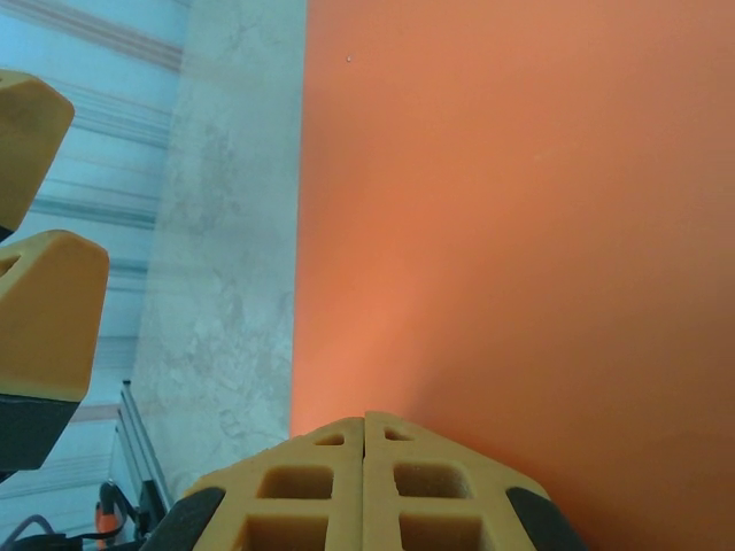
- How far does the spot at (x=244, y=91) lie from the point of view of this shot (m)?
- It's roughly 0.393 meters from the lens.
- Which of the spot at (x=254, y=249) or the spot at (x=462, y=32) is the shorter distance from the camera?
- The spot at (x=462, y=32) is closer.
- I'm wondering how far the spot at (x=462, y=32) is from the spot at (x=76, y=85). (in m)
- Roughly 0.618 meters.
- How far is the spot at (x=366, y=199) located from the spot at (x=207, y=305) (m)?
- Roughly 0.333 meters in a straight line.
